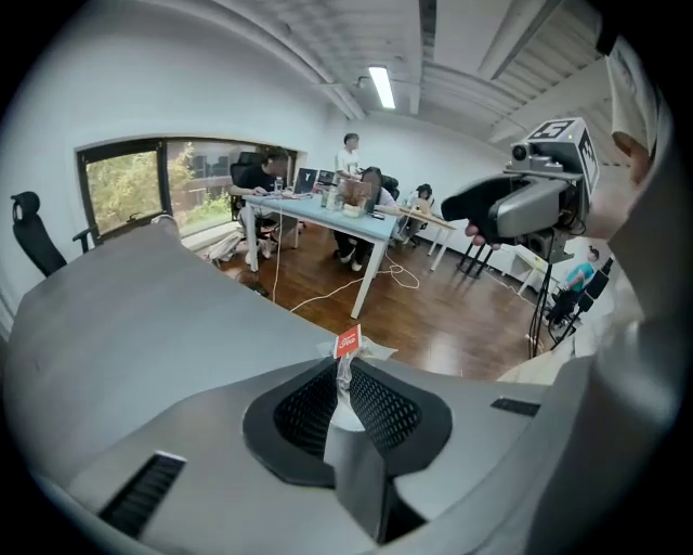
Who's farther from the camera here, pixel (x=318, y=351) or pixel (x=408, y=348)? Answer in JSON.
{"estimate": "pixel (x=408, y=348)"}

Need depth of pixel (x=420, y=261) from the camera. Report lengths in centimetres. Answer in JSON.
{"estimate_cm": 264}

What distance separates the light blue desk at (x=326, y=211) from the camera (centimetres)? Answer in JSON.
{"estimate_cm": 106}

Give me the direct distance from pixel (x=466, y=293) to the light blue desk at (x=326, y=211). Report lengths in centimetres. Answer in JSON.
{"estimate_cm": 233}

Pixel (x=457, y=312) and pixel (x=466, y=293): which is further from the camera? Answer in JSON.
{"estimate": "pixel (x=466, y=293)"}

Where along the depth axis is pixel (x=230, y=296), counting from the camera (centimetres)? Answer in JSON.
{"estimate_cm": 32}

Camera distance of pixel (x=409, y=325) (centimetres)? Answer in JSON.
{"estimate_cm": 138}

